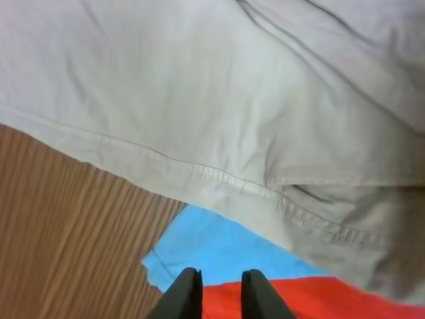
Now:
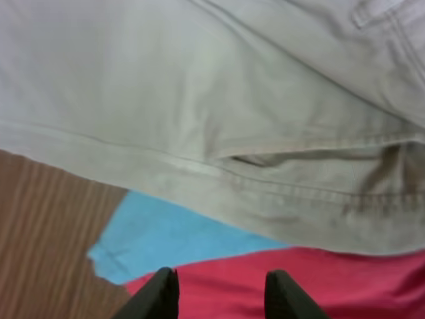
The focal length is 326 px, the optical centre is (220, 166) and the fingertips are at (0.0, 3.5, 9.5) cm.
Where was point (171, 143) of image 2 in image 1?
[232, 164]
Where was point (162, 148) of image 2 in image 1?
[223, 168]
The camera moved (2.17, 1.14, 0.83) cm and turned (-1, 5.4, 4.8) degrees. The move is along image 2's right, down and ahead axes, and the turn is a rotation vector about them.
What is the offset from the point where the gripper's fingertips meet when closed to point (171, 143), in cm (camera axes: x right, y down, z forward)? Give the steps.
Same point in image 1: (232, 164)
Lens distortion: small
Corrected for the turn = (232, 164) rotated by (1, -5.4, -4.8) degrees = (201, 159)
Shift in x = 201 − 171 = 30 px
Pixels from centre = 201 − 220 = -19 px
Depth = (focal length × move right − pixels from centre × move ahead) / shift = (326 × 2.17 − (-19) × 0.83) / 30 = (707.42 − (-15.77)) / 30 = 723.19 / 30 = 24.1 cm
Right of the camera = (x − centre x) × depth / focal length = (171 − 220) × 24.1 / 326 = -3.6 cm
Down from the camera = (y − centre y) × depth / focal length = (143 − 166) × 24.1 / 326 = -1.7 cm
Offset = (right, down, depth) − fingertips = (-3.6, -1.7, 24.1) − (0.0, 3.5, 9.5) = (-3.6, -5.2, 14.6) cm
Would closing now pinch that exact spot? no
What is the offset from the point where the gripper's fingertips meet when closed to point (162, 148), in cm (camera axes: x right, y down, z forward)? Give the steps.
Same point in image 1: (223, 168)
Lens distortion: small
Corrected for the turn = (223, 168) rotated by (1, -5.4, -4.8) degrees = (192, 163)
Shift in x = 192 − 162 = 30 px
Pixels from centre = 192 − 220 = -28 px
Depth = (focal length × move right − pixels from centre × move ahead) / shift = (326 × 2.17 − (-28) × 0.83) / 30 = (707.42 − (-23.24)) / 30 = 730.66 / 30 = 24.4 cm
Right of the camera = (x − centre x) × depth / focal length = (162 − 220) × 24.4 / 326 = -4.3 cm
Down from the camera = (y − centre y) × depth / focal length = (148 − 166) × 24.4 / 326 = -1.3 cm
Offset = (right, down, depth) − fingertips = (-4.3, -1.3, 24.4) − (0.0, 3.5, 9.5) = (-4.3, -4.8, 14.9) cm
Would closing now pinch that exact spot? no
